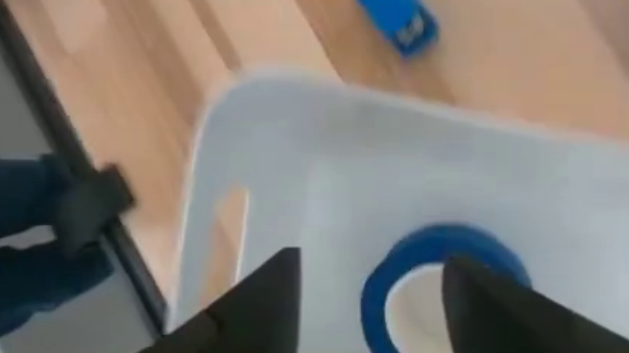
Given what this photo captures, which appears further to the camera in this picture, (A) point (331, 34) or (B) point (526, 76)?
(A) point (331, 34)

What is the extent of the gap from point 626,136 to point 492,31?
6.1 centimetres

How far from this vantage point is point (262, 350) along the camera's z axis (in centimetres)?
7.0

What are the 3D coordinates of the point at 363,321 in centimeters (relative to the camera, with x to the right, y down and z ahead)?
(1.8, 5.4, 18.3)

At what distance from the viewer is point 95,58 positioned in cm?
26.0

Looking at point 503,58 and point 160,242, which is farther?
point 160,242

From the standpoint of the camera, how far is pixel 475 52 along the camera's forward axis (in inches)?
7.47

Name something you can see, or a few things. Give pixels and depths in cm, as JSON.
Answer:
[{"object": "small blue stapler", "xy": [390, 6], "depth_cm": 17.9}]

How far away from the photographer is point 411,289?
17.7cm

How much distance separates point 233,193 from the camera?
0.237 m

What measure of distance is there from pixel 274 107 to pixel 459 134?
0.080 m

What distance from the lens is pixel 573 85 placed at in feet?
0.584

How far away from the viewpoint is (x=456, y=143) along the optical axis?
0.639 ft

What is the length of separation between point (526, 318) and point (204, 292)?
0.662 ft

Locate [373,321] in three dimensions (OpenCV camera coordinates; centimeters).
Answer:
(2.2, 5.3, 18.1)

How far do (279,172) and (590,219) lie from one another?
128 mm

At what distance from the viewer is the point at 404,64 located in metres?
0.201

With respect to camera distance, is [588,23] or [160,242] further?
[160,242]
